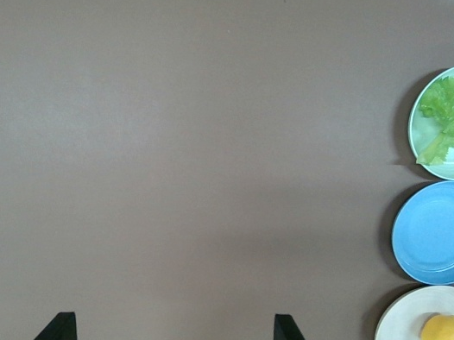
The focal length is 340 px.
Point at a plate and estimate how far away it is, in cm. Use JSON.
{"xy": [430, 237], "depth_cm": 63.0}
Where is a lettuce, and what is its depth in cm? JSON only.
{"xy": [445, 101], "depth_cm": 57.9}
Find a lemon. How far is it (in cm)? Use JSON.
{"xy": [444, 336], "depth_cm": 62.0}
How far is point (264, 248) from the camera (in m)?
0.631
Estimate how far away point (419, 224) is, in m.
0.625
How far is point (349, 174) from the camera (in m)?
0.613
